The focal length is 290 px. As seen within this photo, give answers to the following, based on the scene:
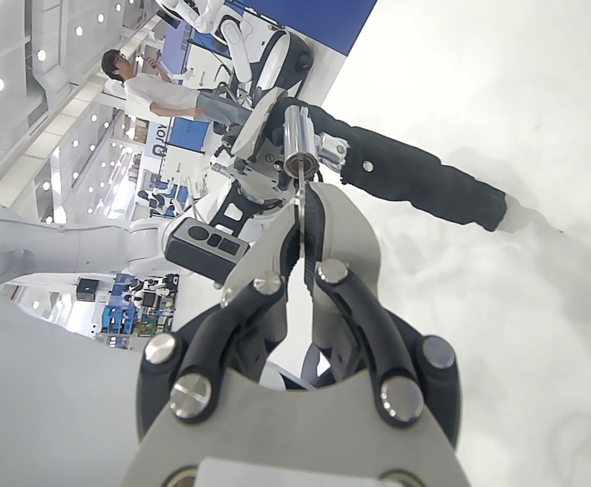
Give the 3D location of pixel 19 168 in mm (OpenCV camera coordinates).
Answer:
(-4206, -1104, 3960)

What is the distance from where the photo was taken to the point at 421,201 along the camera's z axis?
0.246 meters

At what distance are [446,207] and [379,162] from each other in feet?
0.254

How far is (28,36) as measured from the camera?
3.523 m

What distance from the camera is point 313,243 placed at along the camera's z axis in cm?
11.1

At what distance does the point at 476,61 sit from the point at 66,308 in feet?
17.841

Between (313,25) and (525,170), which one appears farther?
(313,25)

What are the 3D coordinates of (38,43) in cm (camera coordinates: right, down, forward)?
(-397.4, -303.8, 371.2)

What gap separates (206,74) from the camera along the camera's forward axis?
321.4cm

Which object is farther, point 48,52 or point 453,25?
point 48,52

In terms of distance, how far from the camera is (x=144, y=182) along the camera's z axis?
487.1 centimetres

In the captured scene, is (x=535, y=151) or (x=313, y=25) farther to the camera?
(x=313, y=25)

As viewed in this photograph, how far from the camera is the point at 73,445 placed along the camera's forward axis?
1.060 ft

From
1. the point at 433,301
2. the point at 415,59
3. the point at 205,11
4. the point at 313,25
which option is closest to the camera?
the point at 433,301

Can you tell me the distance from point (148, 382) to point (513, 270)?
32.0 cm

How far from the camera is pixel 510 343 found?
27.5 cm

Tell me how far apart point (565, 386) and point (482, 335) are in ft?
0.238

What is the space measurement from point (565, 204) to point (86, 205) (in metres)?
6.234

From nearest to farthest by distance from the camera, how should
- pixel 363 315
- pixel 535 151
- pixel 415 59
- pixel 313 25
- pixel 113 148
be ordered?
pixel 363 315 < pixel 535 151 < pixel 415 59 < pixel 313 25 < pixel 113 148

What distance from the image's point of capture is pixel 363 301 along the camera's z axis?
0.270 feet

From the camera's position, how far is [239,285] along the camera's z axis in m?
0.092

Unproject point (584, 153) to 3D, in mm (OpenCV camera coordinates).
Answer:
(252, -76, 238)

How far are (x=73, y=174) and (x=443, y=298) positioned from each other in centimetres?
636.1
